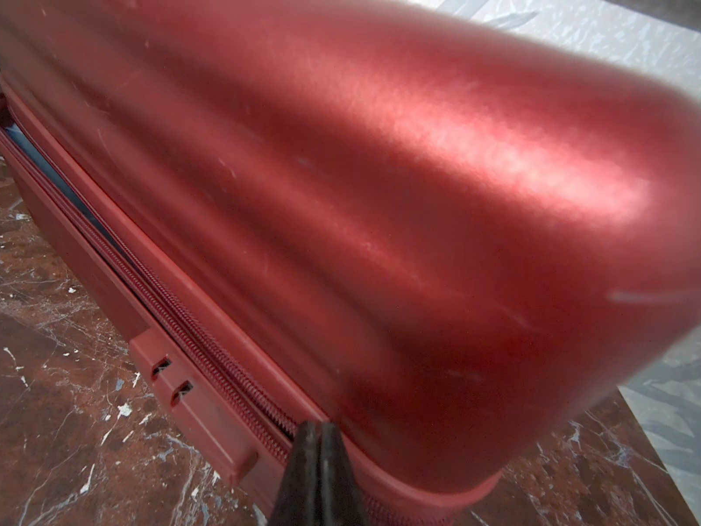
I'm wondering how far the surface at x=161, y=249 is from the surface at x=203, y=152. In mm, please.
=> It's about 56 millimeters.
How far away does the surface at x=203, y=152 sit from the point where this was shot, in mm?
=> Its depth is about 82 millimeters.
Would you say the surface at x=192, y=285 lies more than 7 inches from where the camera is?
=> no
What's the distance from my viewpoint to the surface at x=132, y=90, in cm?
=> Its depth is about 9.2 centimeters.
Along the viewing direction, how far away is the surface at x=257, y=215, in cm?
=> 7.9 centimeters.
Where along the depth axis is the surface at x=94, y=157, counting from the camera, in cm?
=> Its depth is about 12.3 centimeters.
